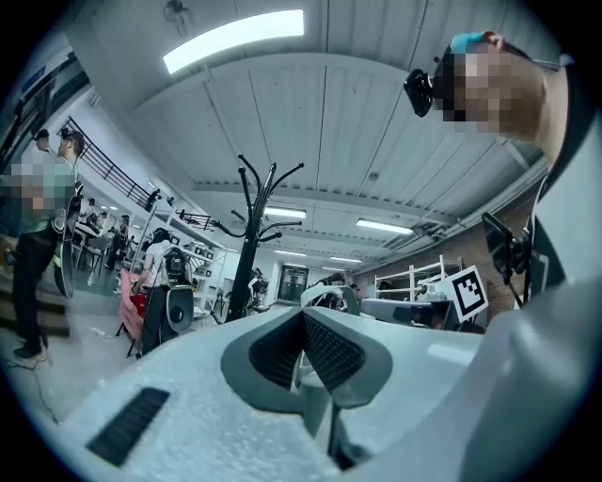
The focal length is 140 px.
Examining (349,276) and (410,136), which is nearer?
(410,136)

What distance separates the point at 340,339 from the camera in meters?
0.066

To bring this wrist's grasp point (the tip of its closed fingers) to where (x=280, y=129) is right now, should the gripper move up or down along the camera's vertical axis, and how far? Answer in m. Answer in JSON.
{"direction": "up", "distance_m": 1.381}

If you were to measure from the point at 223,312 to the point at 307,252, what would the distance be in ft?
10.552

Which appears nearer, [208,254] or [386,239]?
[208,254]

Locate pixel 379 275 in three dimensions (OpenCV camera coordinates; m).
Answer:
(2.685, 1.275, 4.418)

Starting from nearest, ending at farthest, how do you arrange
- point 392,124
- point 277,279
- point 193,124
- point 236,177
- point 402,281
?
1. point 392,124
2. point 193,124
3. point 236,177
4. point 402,281
5. point 277,279

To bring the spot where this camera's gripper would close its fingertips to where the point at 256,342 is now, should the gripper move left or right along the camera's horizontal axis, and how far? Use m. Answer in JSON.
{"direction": "left", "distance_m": 0.030}

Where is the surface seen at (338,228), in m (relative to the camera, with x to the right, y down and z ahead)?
(0.973, -0.259, 3.642)

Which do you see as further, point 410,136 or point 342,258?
point 342,258

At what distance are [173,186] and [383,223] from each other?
4.248 metres

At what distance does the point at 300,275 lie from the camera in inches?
189.09

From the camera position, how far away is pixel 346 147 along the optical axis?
5.253ft

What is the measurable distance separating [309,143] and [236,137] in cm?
101.0

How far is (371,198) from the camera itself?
2.418 metres

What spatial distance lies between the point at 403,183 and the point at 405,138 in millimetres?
817

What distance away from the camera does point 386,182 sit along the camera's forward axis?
2001 millimetres

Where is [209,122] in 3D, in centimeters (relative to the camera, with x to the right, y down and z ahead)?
(-120.1, -151.3, 136.0)

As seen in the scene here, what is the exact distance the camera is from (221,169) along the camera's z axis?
222.4 cm

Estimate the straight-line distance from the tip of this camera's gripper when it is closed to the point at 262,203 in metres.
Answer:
0.507

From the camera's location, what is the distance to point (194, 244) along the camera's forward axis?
2654 mm

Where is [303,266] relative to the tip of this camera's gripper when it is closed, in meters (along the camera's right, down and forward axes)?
(0.075, 0.953, 4.786)

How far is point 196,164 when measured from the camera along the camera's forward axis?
82.35 inches

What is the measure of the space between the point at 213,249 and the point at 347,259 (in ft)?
13.105

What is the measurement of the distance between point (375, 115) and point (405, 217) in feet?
7.547

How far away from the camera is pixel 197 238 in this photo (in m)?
2.807

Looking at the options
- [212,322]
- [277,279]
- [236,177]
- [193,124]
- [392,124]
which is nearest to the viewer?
[392,124]
